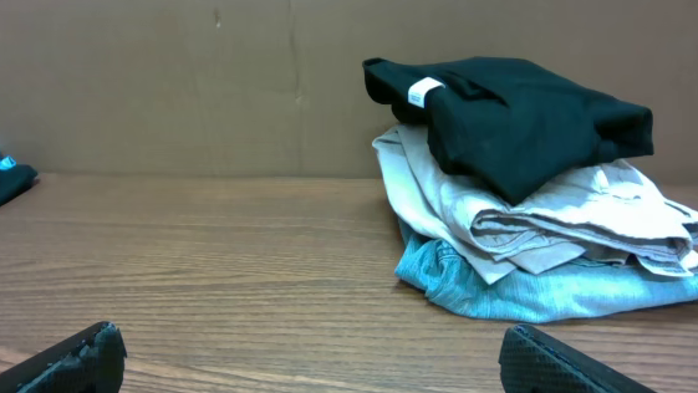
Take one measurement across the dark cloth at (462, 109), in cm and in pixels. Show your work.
Physical size ≈ 23.4 cm
Endpoints: (364, 71), (598, 163)
Size in pixels = √((598 − 364)² + (163 − 71)²) = 251 px
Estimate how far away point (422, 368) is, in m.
0.307
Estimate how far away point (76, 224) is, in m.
0.541
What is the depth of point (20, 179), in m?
0.642
